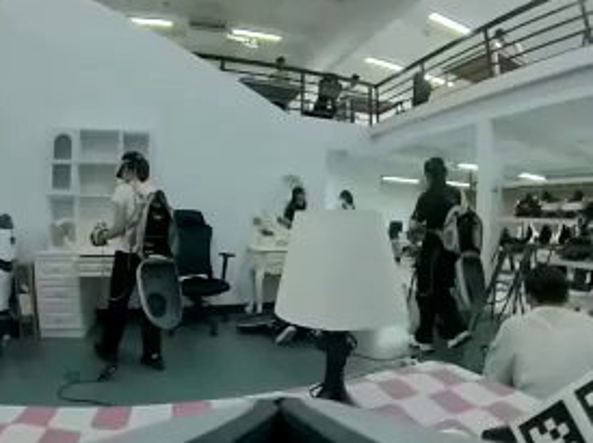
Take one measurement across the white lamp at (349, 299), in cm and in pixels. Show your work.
Real span: about 18.2 cm
Opposite edges: (282, 317), (399, 287)
Span in pixels = sqrt((399 - 282)^2 + (317 - 287)^2) = 121 px
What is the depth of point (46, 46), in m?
2.664
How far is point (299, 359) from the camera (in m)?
2.448
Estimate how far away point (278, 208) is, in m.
3.700
